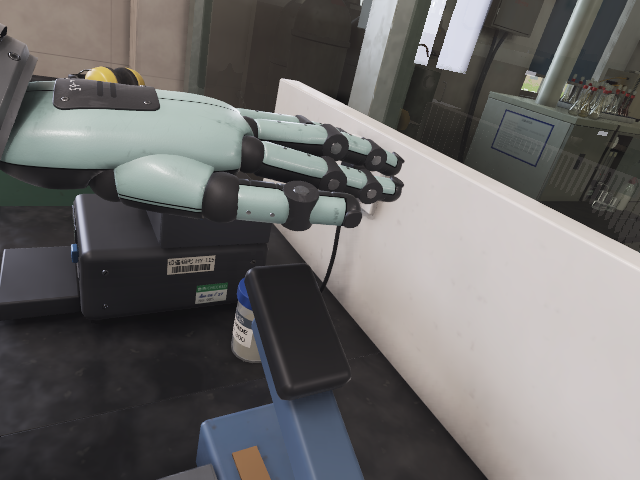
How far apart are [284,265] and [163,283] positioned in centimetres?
30.1

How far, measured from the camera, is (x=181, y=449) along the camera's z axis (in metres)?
0.40

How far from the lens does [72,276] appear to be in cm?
53.3

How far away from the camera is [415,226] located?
50.9 centimetres

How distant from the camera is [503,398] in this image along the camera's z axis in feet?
1.36

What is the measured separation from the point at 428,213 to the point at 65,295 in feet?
1.39

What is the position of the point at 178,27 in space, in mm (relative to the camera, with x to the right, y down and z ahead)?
(-623, -936, 1925)

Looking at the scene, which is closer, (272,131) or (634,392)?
(272,131)

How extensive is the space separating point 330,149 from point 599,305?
25.4cm

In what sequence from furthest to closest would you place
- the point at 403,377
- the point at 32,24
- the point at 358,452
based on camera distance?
the point at 32,24 > the point at 403,377 > the point at 358,452

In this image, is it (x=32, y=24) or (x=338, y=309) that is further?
(x=32, y=24)

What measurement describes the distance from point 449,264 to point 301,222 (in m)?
0.31

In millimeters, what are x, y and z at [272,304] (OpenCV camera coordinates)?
(-27, 36, 247)

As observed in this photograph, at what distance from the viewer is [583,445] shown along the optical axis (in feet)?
1.16

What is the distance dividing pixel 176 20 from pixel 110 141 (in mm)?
2038

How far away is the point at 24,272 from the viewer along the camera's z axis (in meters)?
0.52

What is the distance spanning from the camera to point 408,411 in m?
0.50

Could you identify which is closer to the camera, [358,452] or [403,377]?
[358,452]

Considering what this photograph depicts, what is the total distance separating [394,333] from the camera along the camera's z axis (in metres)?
0.55

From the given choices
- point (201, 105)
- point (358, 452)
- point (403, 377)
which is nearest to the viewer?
point (201, 105)

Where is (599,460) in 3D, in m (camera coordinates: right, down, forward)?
(0.219, 0.173, 0.343)

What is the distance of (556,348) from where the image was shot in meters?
0.37

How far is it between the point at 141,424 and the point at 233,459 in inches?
5.01
